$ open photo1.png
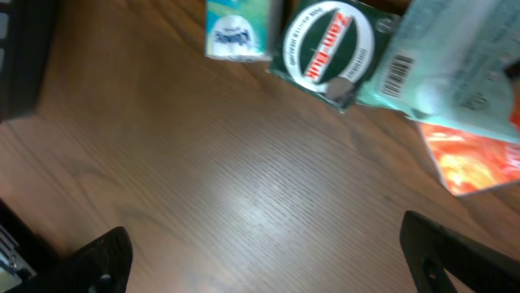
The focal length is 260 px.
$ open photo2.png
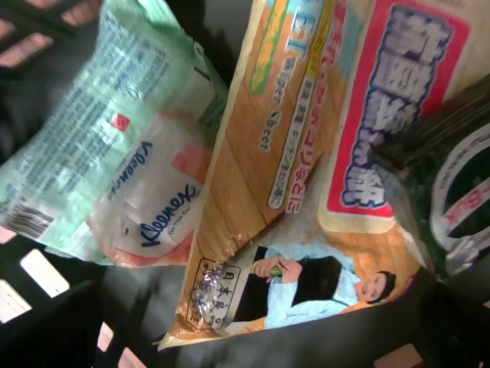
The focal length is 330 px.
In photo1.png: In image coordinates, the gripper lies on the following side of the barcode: left.
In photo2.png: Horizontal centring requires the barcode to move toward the right.
